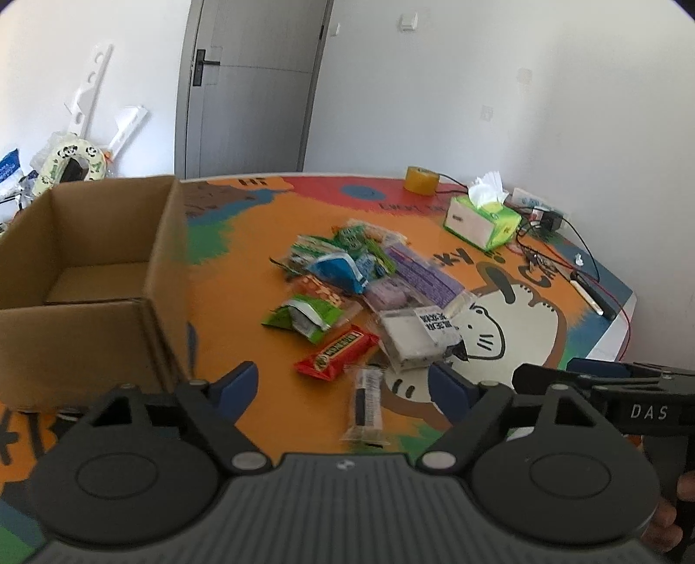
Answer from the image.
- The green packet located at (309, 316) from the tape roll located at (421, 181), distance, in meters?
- About 0.549m, straight-line.
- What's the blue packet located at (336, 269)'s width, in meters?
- Looks like 0.032m.
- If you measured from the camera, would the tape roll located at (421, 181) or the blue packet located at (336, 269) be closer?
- Going with the blue packet.
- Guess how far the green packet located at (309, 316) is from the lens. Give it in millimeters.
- 252mm or so.
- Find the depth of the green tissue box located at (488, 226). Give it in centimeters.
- Estimated at 47.7cm.
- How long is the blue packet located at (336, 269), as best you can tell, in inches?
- I'd guess 2.1in.
